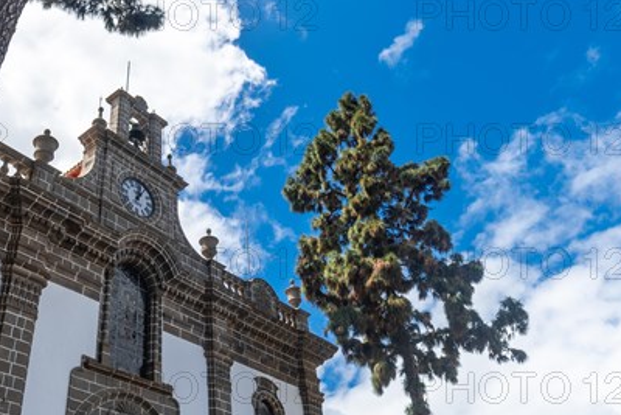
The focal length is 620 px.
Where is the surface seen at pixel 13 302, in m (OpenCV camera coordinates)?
(-4.66, 1.49, 9.41)

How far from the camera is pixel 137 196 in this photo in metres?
13.8

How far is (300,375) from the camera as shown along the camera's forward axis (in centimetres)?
1594

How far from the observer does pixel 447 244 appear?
1642cm

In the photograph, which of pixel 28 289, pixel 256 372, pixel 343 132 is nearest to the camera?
pixel 28 289

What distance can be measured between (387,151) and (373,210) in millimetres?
1904

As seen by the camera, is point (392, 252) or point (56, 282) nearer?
point (56, 282)

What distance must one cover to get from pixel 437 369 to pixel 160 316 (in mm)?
6695

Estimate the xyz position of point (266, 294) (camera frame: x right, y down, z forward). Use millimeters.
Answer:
(-1182, 2294, 16413)

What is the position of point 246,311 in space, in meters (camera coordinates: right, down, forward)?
(-1.53, 2.46, 14.65)

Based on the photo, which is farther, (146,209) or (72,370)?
(146,209)

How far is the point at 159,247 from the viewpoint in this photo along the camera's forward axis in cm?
1275

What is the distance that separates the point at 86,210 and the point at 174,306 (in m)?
2.86

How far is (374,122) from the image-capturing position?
1848 cm

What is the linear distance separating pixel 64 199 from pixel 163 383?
3.97 metres

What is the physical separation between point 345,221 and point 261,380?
4.95 meters

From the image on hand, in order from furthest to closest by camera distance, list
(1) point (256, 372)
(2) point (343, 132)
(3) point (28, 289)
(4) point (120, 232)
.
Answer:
(2) point (343, 132) > (1) point (256, 372) > (4) point (120, 232) > (3) point (28, 289)

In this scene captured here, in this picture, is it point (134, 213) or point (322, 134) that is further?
point (322, 134)

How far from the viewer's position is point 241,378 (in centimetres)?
1407

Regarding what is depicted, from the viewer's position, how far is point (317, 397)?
16.0m

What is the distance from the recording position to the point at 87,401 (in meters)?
10.0

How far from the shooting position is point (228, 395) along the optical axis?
13.2 metres

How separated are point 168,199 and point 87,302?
13.8 feet
